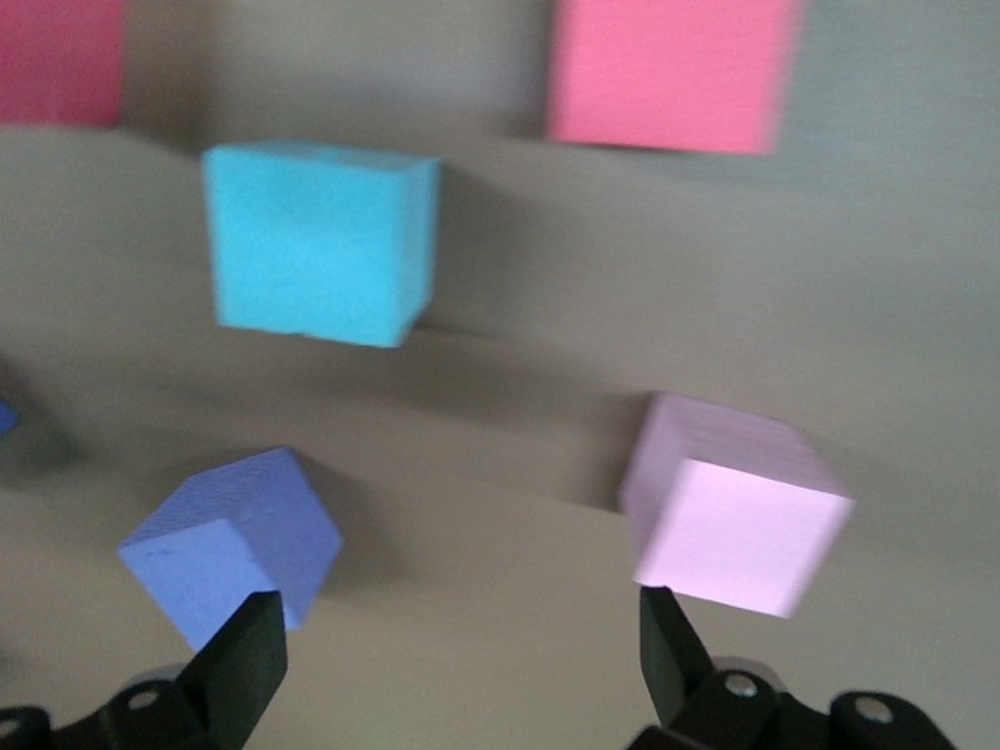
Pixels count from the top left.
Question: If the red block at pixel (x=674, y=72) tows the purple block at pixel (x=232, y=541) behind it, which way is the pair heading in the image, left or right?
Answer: right

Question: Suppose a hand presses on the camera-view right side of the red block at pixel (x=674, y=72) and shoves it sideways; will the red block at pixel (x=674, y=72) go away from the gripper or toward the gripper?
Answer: toward the gripper

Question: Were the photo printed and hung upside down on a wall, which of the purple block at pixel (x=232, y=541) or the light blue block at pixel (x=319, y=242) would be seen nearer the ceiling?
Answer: the purple block

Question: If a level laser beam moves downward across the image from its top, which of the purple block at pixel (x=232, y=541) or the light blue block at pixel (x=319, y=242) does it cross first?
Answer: the light blue block

